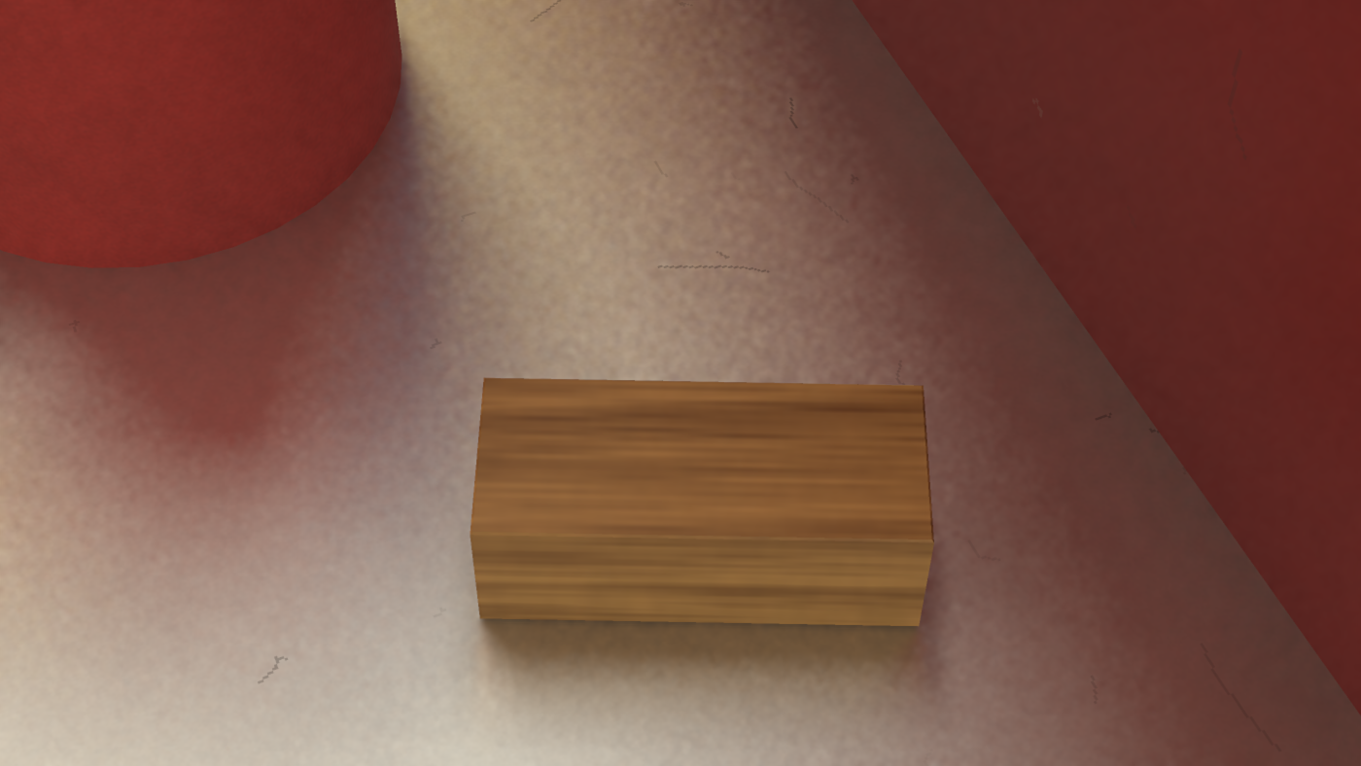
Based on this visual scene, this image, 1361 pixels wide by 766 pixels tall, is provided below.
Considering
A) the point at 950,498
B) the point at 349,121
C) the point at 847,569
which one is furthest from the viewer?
the point at 349,121

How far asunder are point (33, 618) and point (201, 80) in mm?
80

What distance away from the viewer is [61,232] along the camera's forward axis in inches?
13.13

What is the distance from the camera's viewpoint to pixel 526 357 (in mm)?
329

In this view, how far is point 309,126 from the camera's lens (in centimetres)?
33.6

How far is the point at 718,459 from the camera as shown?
292mm

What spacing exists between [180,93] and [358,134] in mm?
40

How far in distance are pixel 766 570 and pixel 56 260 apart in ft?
0.417

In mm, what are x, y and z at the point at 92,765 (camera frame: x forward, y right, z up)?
(287, -78, -50)

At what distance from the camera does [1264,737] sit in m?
0.291

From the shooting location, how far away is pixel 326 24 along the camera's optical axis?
0.326 m

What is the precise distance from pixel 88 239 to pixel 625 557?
0.347ft

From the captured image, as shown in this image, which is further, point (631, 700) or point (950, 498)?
point (950, 498)

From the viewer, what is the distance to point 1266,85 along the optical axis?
266 millimetres

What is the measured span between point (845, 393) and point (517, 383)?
0.148 ft

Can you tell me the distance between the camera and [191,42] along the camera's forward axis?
1.011ft

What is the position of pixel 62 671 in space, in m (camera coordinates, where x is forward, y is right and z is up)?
(0.295, -0.084, -0.039)

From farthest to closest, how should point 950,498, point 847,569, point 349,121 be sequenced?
point 349,121
point 950,498
point 847,569

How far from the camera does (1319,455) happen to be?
282 mm

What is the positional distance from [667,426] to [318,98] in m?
0.083

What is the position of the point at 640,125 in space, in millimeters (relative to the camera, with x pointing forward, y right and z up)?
(360, -7, 43)

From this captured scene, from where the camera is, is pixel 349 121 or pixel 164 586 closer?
pixel 164 586

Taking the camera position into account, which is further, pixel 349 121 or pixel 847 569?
pixel 349 121
